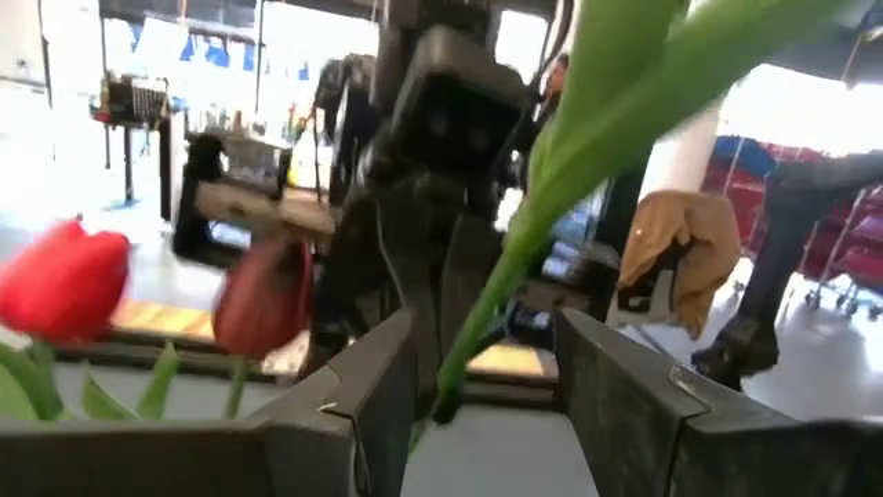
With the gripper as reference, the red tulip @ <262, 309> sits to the left.
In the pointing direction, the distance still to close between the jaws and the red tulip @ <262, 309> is 4.3cm.
